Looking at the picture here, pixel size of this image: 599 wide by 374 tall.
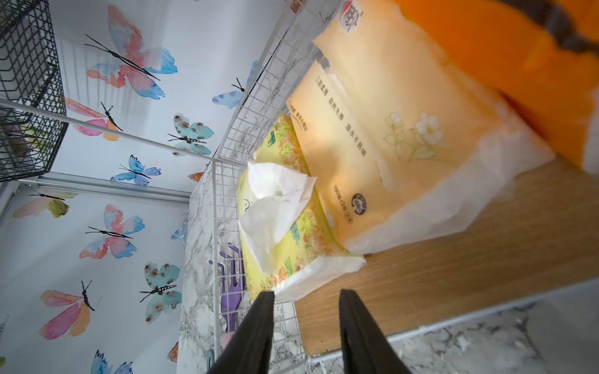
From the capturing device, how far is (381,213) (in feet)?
0.329

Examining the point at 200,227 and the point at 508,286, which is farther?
the point at 200,227

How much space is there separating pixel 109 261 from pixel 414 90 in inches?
30.24

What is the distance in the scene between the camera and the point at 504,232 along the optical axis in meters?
0.095

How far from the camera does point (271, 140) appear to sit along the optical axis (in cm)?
17.6

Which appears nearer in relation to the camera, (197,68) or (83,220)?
(197,68)

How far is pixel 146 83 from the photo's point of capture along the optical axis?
402mm

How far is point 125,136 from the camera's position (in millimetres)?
449

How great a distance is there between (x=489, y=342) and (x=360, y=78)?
138mm

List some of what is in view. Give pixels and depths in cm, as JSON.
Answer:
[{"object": "loose tissue", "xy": [275, 200], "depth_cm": 14.2}, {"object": "bottom board", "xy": [485, 259], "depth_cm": 9.9}, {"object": "orange pack", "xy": [518, 64], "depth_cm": 5.5}, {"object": "yellow-green pack", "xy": [292, 246], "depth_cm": 13.2}, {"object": "peach pack", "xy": [389, 145], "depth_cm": 9.9}]

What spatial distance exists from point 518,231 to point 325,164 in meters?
0.095

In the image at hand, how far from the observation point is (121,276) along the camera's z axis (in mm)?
562

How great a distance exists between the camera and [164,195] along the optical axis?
685 millimetres

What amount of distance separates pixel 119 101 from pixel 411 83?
0.543 meters

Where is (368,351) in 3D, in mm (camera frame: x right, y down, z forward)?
(20, 45, 61)

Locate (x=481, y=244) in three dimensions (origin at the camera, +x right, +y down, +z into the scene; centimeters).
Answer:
(8.7, 2.6, 10.0)

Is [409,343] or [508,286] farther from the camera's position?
[409,343]

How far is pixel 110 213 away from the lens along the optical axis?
0.599m
